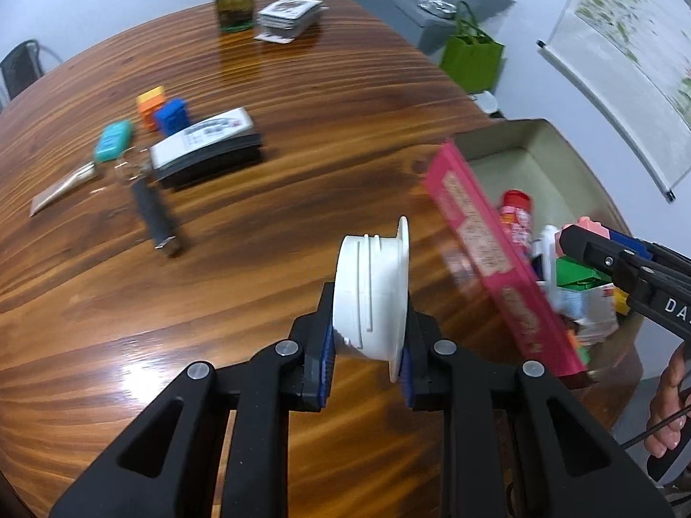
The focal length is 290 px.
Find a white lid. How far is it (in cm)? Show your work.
Location: (370, 301)
Edge pixels: (334, 295), (407, 299)
Apparent size = √((407 − 334)² + (299 − 295)²) = 73 px
Physical size ≈ 2.3 cm
Distance = focal length × physical size ÷ apparent size = 290 × 2.3 ÷ 73 = 9.1 cm
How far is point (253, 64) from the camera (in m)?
0.343
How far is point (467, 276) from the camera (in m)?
0.231
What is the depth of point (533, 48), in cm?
95.0
